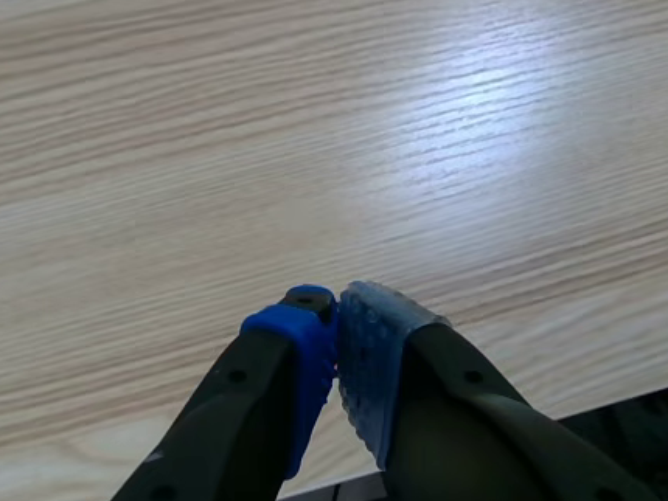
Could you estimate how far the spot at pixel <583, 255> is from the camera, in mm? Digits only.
214

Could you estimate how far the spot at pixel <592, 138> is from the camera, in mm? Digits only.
228

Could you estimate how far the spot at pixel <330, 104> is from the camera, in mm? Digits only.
230

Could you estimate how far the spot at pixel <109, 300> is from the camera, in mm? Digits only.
202

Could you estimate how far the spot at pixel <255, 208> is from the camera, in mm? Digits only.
215

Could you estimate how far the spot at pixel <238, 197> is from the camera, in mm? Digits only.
216

